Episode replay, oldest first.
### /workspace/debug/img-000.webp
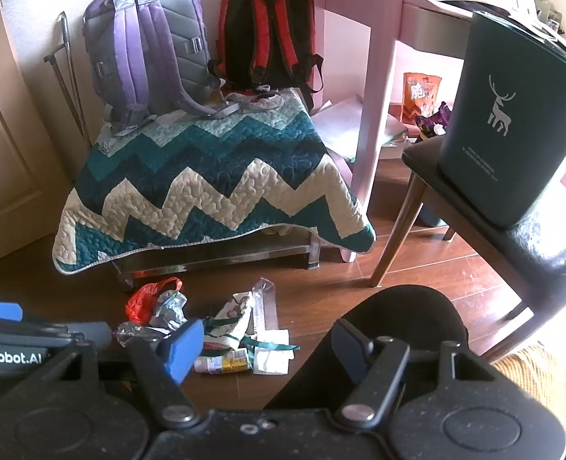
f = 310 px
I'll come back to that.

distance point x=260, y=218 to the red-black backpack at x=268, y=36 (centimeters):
52
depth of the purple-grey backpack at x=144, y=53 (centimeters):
58
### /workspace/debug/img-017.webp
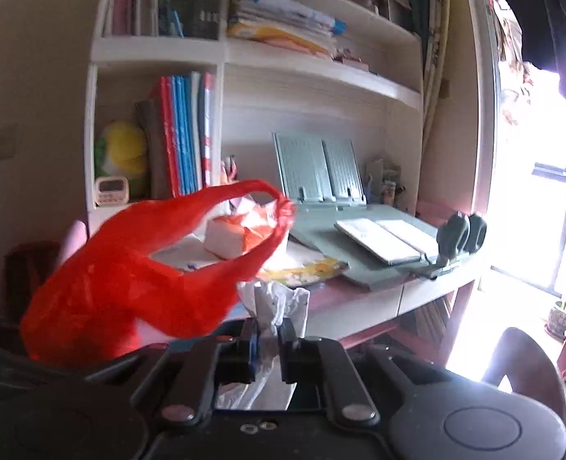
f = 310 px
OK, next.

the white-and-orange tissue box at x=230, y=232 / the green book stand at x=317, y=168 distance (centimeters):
49
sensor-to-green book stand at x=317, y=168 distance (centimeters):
90
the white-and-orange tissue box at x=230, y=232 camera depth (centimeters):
48
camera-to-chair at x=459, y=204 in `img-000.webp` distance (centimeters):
47
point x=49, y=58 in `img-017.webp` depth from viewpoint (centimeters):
55
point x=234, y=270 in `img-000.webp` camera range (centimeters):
90
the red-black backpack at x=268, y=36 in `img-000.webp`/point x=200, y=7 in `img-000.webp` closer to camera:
point x=200, y=7 in `img-000.webp`
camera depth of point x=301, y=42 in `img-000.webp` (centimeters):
76
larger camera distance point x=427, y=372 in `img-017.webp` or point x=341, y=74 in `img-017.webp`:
point x=341, y=74 in `img-017.webp`
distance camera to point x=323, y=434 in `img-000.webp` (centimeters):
5
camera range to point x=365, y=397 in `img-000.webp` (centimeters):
6
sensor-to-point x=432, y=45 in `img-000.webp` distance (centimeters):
39
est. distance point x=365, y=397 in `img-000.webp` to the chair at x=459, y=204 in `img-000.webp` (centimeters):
50
